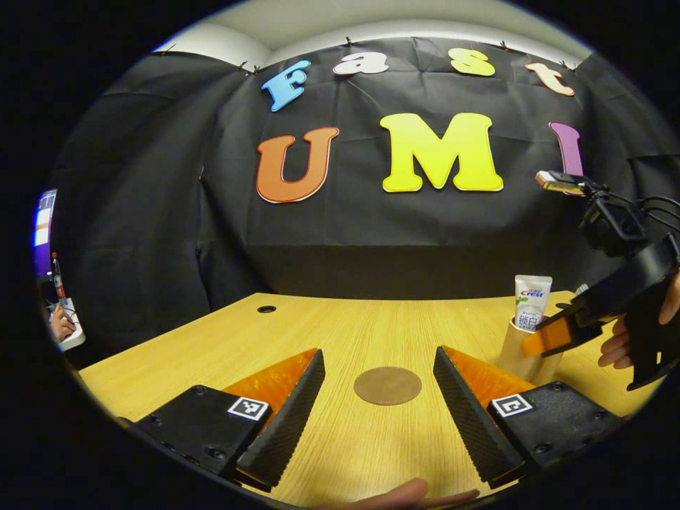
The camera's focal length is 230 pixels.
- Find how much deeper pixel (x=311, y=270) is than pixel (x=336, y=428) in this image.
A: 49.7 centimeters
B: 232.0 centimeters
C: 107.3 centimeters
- A
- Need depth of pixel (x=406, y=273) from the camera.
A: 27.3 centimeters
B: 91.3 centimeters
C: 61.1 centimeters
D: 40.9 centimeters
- C
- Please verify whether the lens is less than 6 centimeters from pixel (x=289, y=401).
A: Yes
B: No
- B
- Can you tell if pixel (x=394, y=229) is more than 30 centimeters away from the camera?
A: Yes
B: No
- A
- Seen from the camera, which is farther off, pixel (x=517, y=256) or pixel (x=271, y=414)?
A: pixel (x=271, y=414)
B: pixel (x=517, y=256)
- B
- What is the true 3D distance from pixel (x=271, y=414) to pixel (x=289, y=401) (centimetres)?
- 1.4 centimeters.
